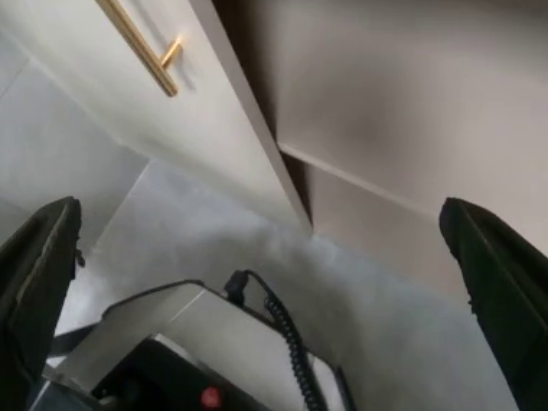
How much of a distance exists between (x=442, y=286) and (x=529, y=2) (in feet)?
1.337

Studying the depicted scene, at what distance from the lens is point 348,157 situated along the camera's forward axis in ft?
1.672

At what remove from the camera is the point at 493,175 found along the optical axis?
46.6 centimetres

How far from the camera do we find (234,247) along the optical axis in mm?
895

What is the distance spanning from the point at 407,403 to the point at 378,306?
154 mm

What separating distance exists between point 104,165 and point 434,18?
0.639 meters

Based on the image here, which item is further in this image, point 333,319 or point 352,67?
point 333,319

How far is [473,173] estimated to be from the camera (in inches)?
18.55

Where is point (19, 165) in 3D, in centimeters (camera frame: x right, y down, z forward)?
(-41.7, -6.7, 73.9)

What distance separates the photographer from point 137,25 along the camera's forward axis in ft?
1.271

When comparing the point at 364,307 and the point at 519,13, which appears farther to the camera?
the point at 364,307

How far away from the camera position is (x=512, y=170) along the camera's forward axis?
0.464m

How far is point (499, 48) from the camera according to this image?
19.93 inches

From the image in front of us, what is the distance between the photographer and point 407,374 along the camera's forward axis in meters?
0.761

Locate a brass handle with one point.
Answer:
(130,28)

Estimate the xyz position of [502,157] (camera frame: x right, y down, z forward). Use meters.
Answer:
(0.216, -0.045, 0.470)

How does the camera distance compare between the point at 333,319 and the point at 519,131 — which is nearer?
the point at 519,131

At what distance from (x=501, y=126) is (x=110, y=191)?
72.2cm
